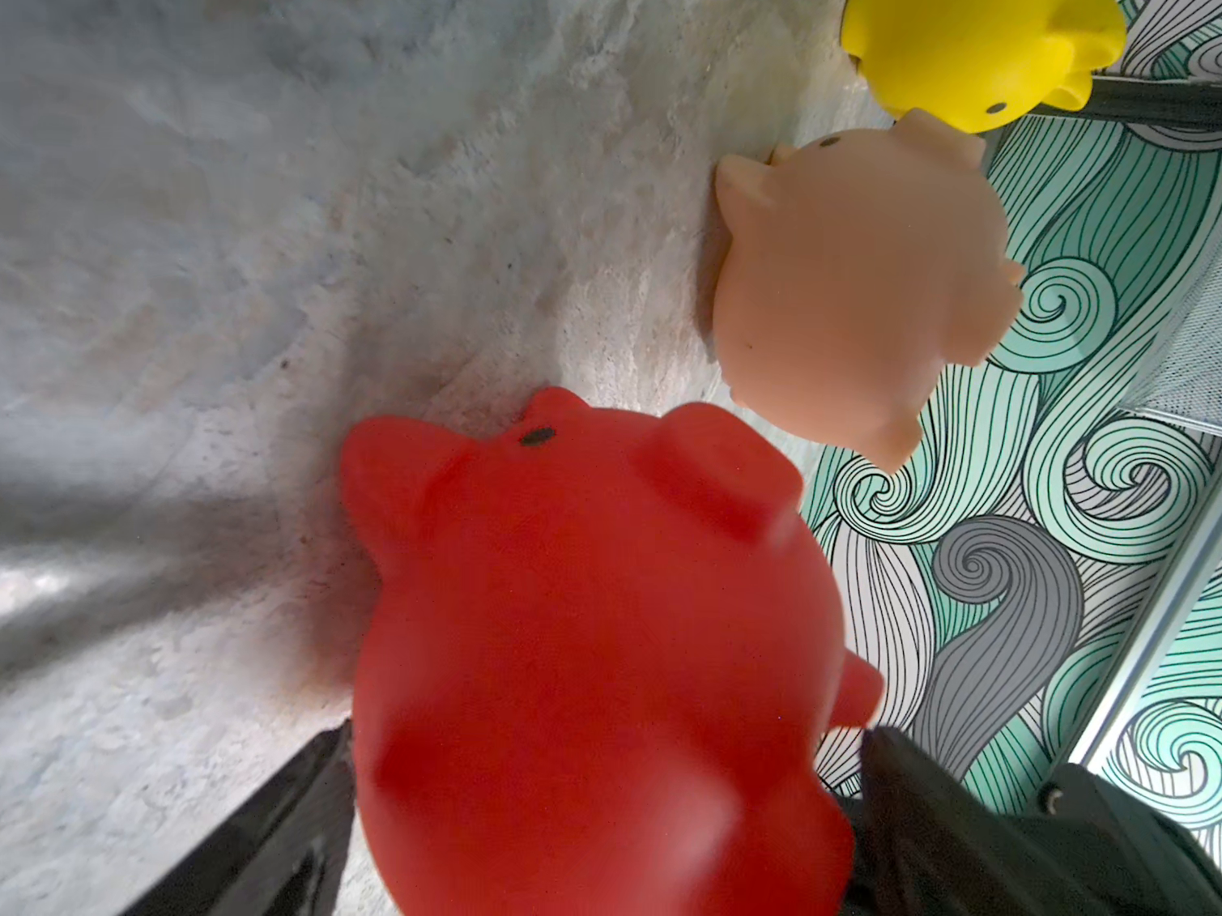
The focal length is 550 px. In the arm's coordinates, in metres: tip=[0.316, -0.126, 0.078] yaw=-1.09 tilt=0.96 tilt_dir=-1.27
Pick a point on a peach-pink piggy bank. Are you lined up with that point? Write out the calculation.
Peach-pink piggy bank: at (867, 276)
Where the gripper would land, going straight down: (364, 565)
Offset right in the picture ≈ 0.160 m
Offset up in the picture ≈ 0.030 m
Picture right, in the arm's axes = (cos(yaw), sin(yaw)) = (cos(-1.09), sin(-1.09)) = (0.462, -0.887)
Picture up, in the arm's axes = (-sin(yaw), cos(yaw)) = (0.887, 0.462)
Move = offset right × picture right + offset up × picture up = 0.160 × (0.462, -0.887) + 0.030 × (0.887, 0.462) = (0.101, -0.128) m
Goal = tip + move = (0.316, -0.126) + (0.101, -0.128) = (0.417, -0.254) m
Length of the move = √(0.101² + (-0.128)²) = 0.163 m
Lined up (within 0.02 m)? 0.163 ≥ 0.02, so no
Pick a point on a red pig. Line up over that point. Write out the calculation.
Red pig: at (608, 671)
Where the gripper would land, going straight down: (364, 565)
Offset right in the picture ≈ 0.000 m
Offset up in the picture ≈ 0.020 m (measured in the arm's xy plane; from this camera angle, the point appears below the landing spot)
Picture right, in the arm's axes = (cos(yaw), sin(yaw)) = (cos(-1.09), sin(-1.09)) = (0.462, -0.887)
Picture up, in the arm's axes = (-sin(yaw), cos(yaw)) = (0.887, 0.462)
Move = offset right × picture right + offset up × picture up = 0.000 × (0.462, -0.887) + 0.020 × (0.887, 0.462) = (0.018, 0.009) m
Goal = tip + move = (0.316, -0.126) + (0.018, 0.009) = (0.334, -0.117) m
Length of the move = √(0.018² + 0.009²) = 0.02012 m
Lined up to begin with (within 0.02 m)? 0.02012 ≥ 0.02, so no
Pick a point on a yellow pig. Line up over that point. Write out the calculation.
Yellow pig: at (981, 30)
Where the gripper would land, going straight down: (364, 565)
Offset right in the picture ≈ 0.285 m
Offset up in the picture ≈ 0.095 m
Picture right, in the arm's axes = (cos(yaw), sin(yaw)) = (cos(-1.09), sin(-1.09)) = (0.462, -0.887)
Picture up, in the arm's axes = (-sin(yaw), cos(yaw)) = (0.887, 0.462)
Move = offset right × picture right + offset up × picture up = 0.285 × (0.462, -0.887) + 0.095 × (0.887, 0.462) = (0.216, -0.209) m
Goal = tip + move = (0.316, -0.126) + (0.216, -0.209) = (0.532, -0.335) m
Length of the move = √(0.216² + (-0.209)²) = 0.301 m
Lined up to begin with (within 0.02 m)? 0.301 ≥ 0.02, so no
